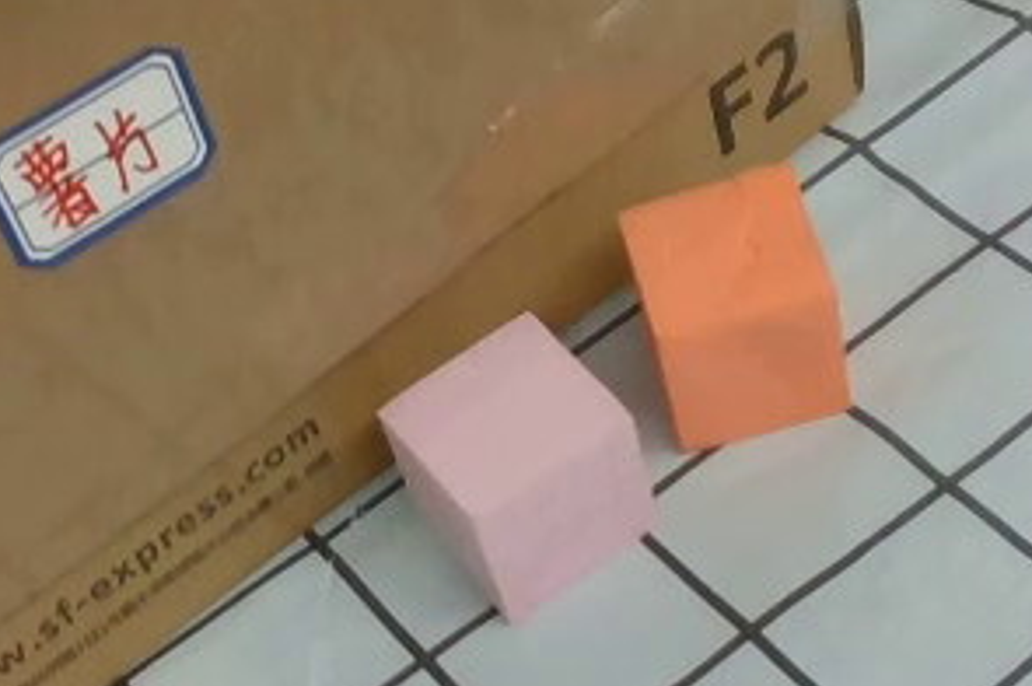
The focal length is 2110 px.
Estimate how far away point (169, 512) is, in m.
0.396
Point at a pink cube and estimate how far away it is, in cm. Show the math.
Pixel: (519, 456)
Opposite edges: (456, 358), (597, 566)
Apparent size = √((597 − 456)² + (566 − 358)²) = 251 px
Real size ≈ 4.8 cm
Depth = focal length × real size ÷ apparent size = 2110 × 4.8 ÷ 251 = 40.4 cm
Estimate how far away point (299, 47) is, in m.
0.351
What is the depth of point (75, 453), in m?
0.370
